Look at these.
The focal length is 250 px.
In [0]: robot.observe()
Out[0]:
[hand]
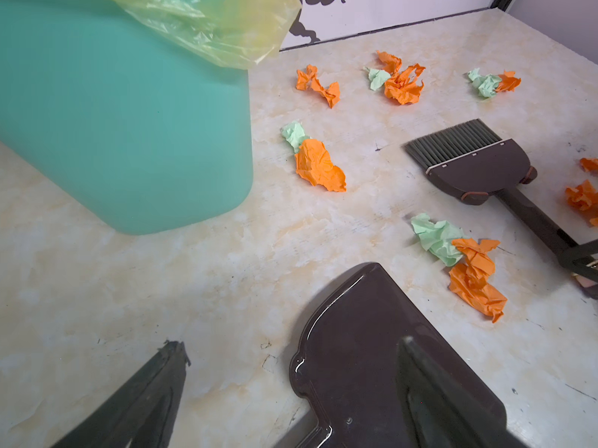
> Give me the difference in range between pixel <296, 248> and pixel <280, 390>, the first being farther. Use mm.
65 mm
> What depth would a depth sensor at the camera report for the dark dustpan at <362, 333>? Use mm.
258 mm
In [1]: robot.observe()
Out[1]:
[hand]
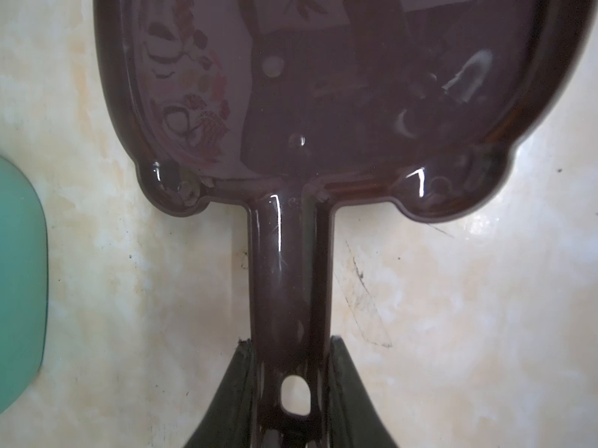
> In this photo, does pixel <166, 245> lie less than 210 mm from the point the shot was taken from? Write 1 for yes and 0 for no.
1
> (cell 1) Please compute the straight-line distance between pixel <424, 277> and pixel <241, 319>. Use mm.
97 mm
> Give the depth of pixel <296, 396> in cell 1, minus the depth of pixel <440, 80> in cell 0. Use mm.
-414 mm
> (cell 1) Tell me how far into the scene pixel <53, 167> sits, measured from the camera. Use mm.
145 mm
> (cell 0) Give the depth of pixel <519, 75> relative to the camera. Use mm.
505 mm
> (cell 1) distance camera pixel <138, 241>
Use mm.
145 mm
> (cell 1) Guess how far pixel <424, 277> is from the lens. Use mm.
120 mm
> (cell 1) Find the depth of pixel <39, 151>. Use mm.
144 mm
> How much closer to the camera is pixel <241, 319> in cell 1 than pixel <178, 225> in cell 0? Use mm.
146 mm
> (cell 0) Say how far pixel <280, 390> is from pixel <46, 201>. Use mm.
356 mm
